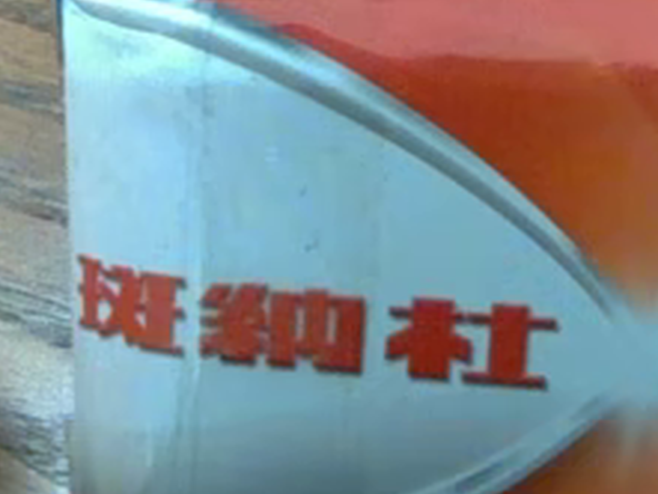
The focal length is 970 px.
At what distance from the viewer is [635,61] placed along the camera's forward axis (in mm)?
64

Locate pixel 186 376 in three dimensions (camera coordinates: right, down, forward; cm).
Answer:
(-1.0, 0.9, 7.2)

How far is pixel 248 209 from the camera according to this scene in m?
0.07

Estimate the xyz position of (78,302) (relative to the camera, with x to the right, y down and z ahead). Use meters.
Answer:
(-0.018, 0.004, 0.075)

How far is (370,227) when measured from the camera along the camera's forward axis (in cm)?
6.8

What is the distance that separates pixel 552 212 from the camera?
0.217 ft

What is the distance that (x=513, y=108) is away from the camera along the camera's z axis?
0.213 feet

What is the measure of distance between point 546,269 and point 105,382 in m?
0.03

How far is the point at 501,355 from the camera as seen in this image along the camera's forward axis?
2.69 inches

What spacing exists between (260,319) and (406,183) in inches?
0.56

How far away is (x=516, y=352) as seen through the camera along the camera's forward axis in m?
0.07

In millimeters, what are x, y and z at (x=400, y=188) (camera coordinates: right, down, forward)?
(5, -4, 67)

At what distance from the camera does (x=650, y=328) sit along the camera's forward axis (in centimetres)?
6.7

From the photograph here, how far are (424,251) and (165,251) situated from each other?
0.02 m

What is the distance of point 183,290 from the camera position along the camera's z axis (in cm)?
7.0

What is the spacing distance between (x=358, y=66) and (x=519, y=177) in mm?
13
